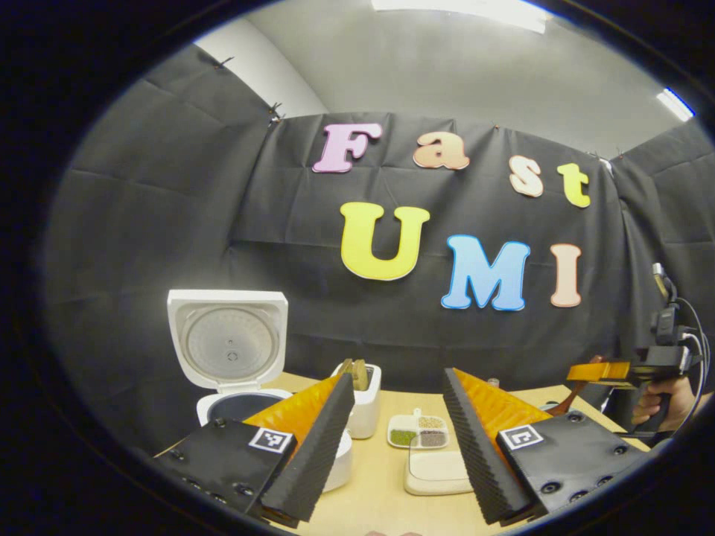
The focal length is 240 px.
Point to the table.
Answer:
[377, 506]

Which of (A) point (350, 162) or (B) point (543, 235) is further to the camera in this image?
(A) point (350, 162)

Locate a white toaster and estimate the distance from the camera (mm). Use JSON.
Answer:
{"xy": [365, 402], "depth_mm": 489}

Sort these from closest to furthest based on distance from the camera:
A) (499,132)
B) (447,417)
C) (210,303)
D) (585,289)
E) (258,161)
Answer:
(210,303)
(447,417)
(585,289)
(499,132)
(258,161)

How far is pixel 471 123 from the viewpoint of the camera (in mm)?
864

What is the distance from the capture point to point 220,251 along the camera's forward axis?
3.135ft

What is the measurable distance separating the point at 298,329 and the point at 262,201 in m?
0.685

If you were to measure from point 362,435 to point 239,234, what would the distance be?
104.6cm

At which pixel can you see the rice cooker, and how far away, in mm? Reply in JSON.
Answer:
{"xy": [232, 357], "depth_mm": 452}

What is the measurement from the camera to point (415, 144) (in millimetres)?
933

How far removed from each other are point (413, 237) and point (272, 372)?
2.408ft

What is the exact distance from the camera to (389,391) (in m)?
0.904

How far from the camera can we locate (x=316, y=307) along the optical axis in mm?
970

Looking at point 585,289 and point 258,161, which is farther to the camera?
point 258,161

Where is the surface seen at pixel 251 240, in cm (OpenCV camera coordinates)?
(-49.9, -14.7, 102.8)

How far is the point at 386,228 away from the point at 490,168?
565mm

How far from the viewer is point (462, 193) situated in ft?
2.859

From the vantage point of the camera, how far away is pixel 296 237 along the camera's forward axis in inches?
39.26

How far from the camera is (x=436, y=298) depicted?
34.74 inches

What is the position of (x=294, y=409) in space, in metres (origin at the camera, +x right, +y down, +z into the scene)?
(-0.035, 0.080, 0.098)
